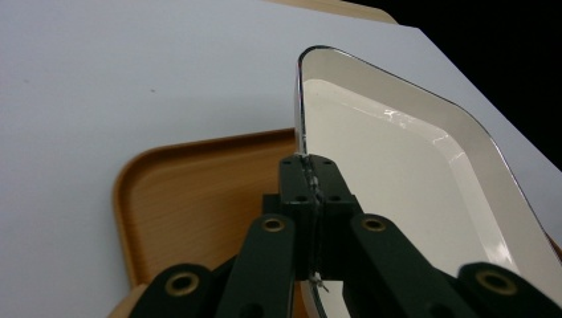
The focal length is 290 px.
### What distance separates the point at (x=13, y=107) from the camera?
185 mm

### Please report the distance between the lens and the point at (x=44, y=247).
149 mm

### How far is the point at (x=48, y=15) from where the picture was taken?
239 mm

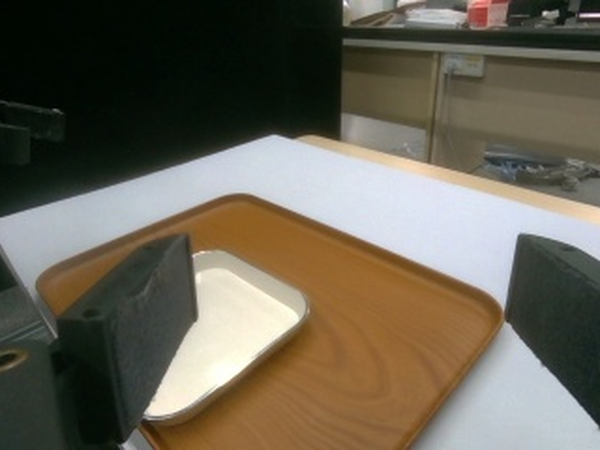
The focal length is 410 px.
### What distance separates the point at (x=449, y=94) from the camera?
1712 mm

### Please report the distance between the lens and the point at (x=426, y=302).
380 mm

### How far is the point at (x=233, y=109) from where the picture was taken?
1182 mm

